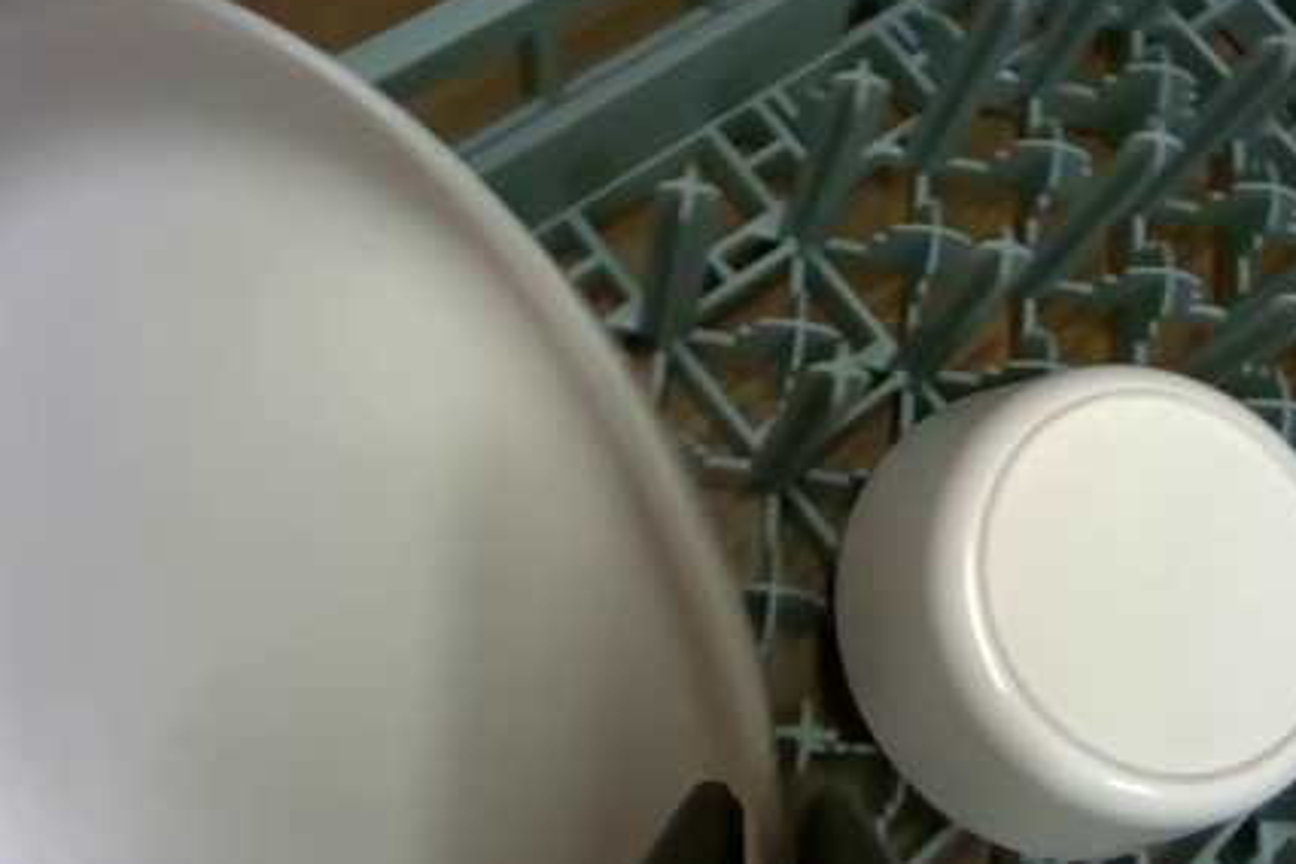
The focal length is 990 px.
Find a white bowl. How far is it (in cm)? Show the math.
Position in the image: (1096, 576)
Edges: (1026, 383), (1169, 839)
Span in pixels = sqrt((1169 - 1026)^2 + (839 - 383)^2) = 478 px
Real span ≈ 9.9 cm
Distance = focal length * real span / span in pixels = 990 * 9.9 / 478 = 20.5 cm
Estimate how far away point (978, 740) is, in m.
0.20
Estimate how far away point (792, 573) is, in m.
0.28
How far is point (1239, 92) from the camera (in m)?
0.25
